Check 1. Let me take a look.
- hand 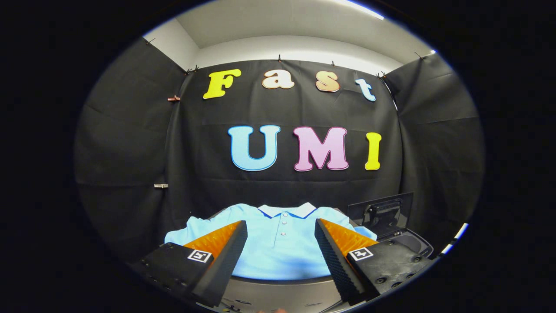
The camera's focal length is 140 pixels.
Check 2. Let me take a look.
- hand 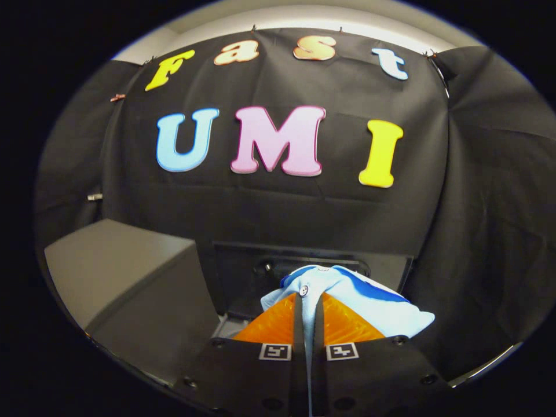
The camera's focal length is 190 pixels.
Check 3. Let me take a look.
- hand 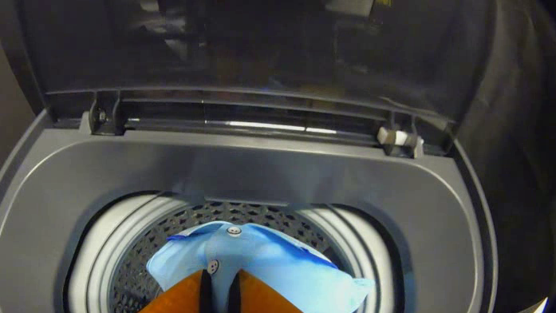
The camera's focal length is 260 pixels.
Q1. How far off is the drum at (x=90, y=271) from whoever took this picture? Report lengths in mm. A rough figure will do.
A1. 166

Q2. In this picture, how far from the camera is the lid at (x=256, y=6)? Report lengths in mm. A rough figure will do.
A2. 138

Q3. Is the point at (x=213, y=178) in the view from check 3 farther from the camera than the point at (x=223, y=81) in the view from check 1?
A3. no

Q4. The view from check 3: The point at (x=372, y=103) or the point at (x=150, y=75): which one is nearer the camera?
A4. point at (x=150, y=75)

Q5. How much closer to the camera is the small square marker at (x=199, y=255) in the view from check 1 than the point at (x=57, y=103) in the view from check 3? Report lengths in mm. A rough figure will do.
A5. 106

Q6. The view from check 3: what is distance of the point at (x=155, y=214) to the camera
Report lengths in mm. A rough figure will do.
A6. 215

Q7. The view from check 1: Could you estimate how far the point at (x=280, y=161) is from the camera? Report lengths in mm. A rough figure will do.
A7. 855

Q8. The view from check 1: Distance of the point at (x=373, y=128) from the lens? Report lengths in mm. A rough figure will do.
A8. 897

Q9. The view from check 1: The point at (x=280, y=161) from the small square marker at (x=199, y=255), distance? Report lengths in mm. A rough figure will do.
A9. 802

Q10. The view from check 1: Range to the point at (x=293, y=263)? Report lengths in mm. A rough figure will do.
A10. 150

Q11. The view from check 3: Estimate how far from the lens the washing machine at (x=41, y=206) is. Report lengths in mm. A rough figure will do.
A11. 136

